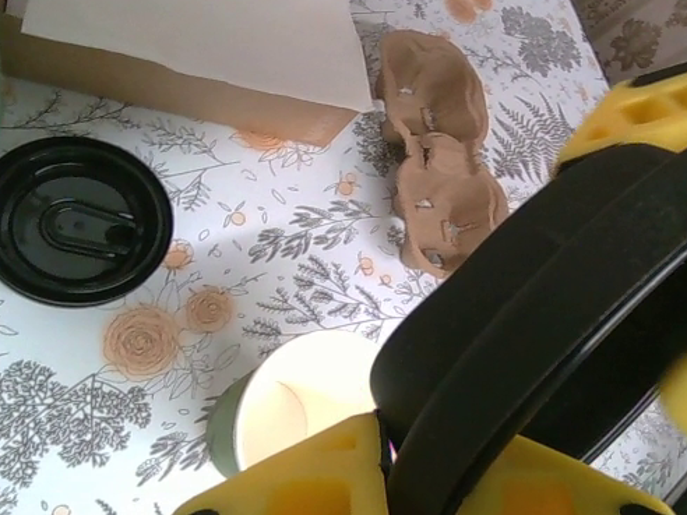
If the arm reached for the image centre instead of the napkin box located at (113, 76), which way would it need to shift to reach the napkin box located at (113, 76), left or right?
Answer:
left
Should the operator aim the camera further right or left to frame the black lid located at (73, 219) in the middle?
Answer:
left
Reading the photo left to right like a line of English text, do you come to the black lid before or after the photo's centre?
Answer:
before
